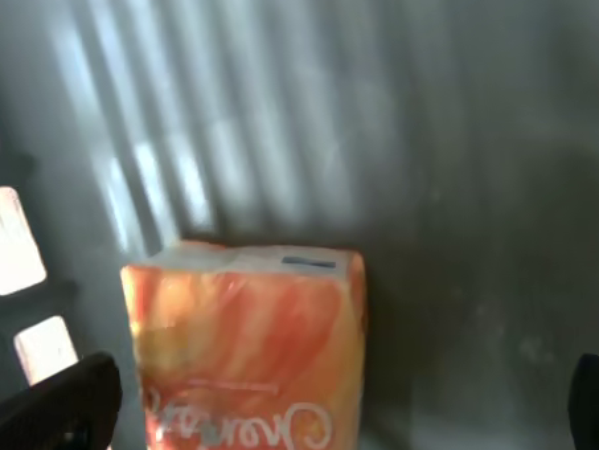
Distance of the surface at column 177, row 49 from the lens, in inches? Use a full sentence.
The camera depth at the surface at column 177, row 49 is 4.3 inches.

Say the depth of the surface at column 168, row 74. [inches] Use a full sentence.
Relative to the camera, the surface at column 168, row 74 sits at a depth of 4.4 inches.

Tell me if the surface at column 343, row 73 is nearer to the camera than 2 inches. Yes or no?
no

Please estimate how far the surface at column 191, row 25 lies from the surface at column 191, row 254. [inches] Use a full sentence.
Going straight from the surface at column 191, row 25 to the surface at column 191, row 254 covers 2.2 inches.

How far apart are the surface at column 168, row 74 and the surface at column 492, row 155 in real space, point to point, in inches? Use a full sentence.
The direct distance between the surface at column 168, row 74 and the surface at column 492, row 155 works out to 3.2 inches.

